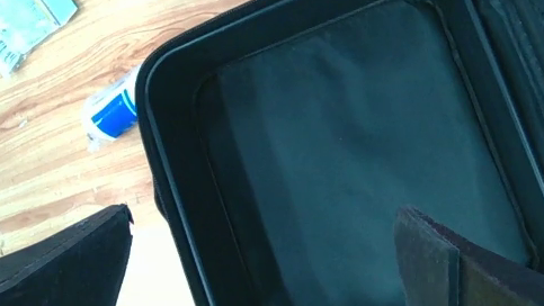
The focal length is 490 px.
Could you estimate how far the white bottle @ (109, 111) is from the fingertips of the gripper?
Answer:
It measures 0.282 m.
